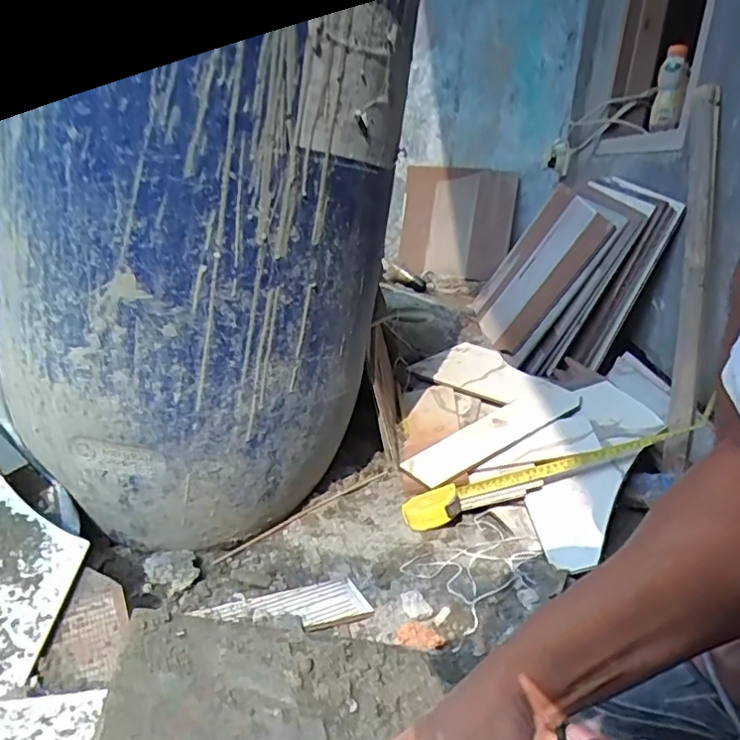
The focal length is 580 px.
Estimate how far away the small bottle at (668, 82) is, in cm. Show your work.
Opposite edges: (679, 43), (662, 130)
Real size ≈ 20.1 cm
Size in pixels = sqrt((679 - 662)^2 + (130 - 43)^2) = 89 px
Distance = focal length * real size / size in pixels = 580 * 20.1 / 89 = 131.0 cm
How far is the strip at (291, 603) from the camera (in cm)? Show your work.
Opposite edges: (189, 615), (351, 581)
Real size ≈ 18.7 cm
Size in pixels = sqrt((351 - 189)^2 + (615 - 581)^2) = 166 px
Distance = focal length * real size / size in pixels = 580 * 18.7 / 166 = 65.3 cm
